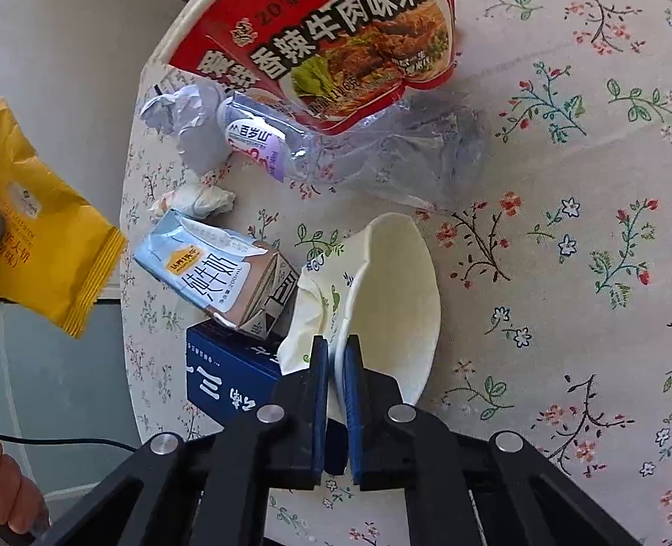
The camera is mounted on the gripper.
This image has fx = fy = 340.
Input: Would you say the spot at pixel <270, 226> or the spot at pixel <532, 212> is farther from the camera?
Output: The spot at pixel <270, 226>
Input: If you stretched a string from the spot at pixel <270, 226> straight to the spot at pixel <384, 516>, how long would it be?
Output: 8.3 inches
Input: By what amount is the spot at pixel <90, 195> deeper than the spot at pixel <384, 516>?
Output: 12.5 inches
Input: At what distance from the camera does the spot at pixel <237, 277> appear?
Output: 7.8 inches
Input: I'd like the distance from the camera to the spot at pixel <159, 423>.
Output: 13.4 inches
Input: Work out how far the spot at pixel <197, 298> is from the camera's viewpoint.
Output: 7.7 inches
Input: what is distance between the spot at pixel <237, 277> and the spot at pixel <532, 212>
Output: 6.5 inches
